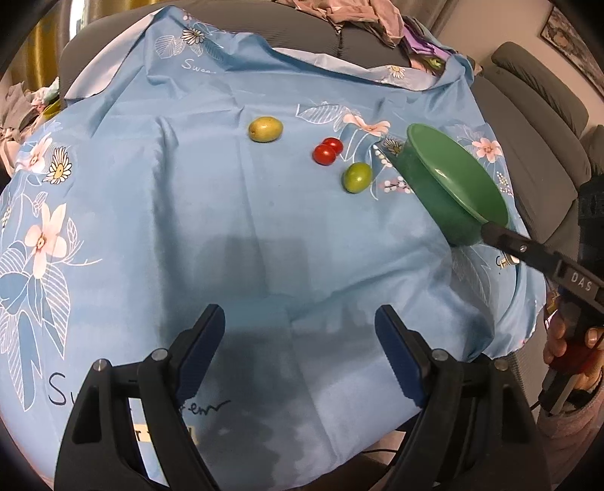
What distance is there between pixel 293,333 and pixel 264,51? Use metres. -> 0.584 m
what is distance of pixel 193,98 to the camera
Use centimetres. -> 26.0 cm
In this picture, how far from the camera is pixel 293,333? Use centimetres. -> 14.3 cm
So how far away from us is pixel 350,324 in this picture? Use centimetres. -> 15.4 cm
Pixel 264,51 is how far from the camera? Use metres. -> 0.397 m
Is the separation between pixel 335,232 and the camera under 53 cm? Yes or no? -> yes
